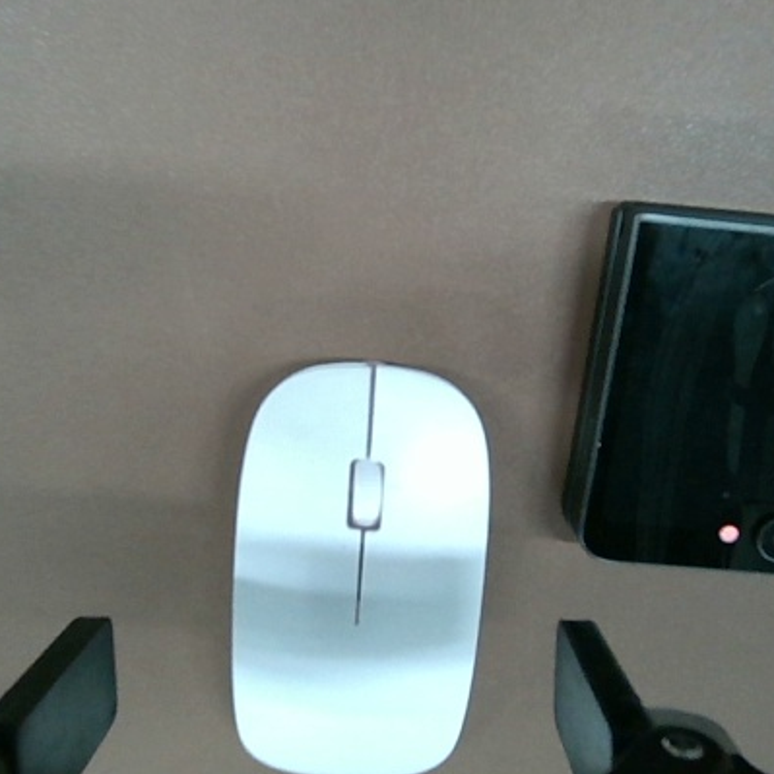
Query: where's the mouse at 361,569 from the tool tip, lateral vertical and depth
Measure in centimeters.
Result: 0.6 cm right, 2.1 cm up and 0.2 cm forward
